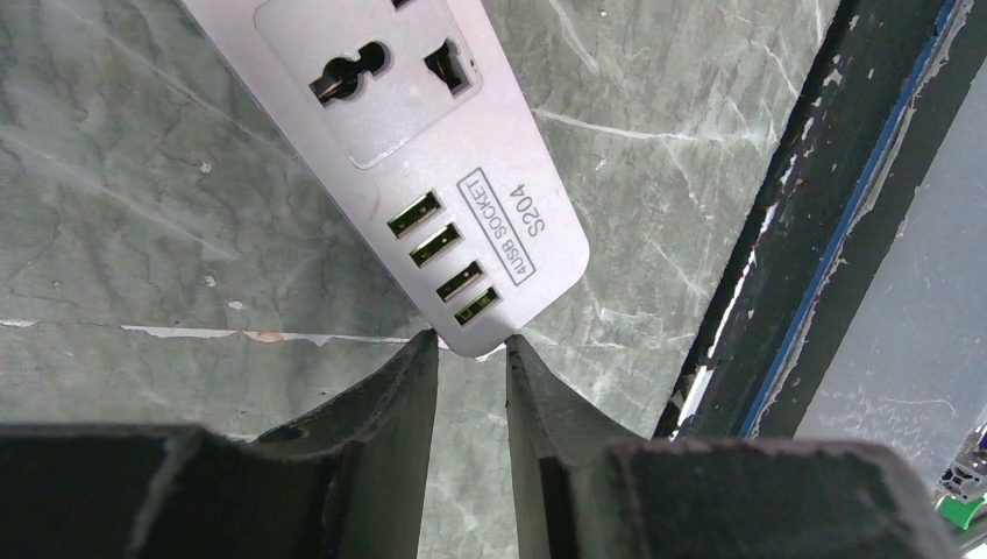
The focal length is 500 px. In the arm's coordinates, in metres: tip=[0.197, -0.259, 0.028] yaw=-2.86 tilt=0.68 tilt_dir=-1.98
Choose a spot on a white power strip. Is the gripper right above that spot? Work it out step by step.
White power strip: pixel (378, 76)
Going straight down, the gripper lands at: (471, 341)
Gap right in the picture ≈ -0.027 m
Gap up in the picture ≈ 0.073 m
Picture right, in the arm's axes = (cos(yaw), sin(yaw)) = (cos(-2.86), sin(-2.86)) = (-0.961, -0.278)
Picture up, in the arm's axes = (-sin(yaw), cos(yaw)) = (0.278, -0.961)
Move = gap right × picture right + gap up × picture up = -0.027 × (-0.961, -0.278) + 0.073 × (0.278, -0.961) = (0.046, -0.063) m
Goal = tip + move = (0.197, -0.259) + (0.046, -0.063) = (0.243, -0.322) m
Distance to move = √(0.046² + (-0.063)²) = 0.078 m
Lined up (within 0.02 m)? 0.078 ≥ 0.02, so no
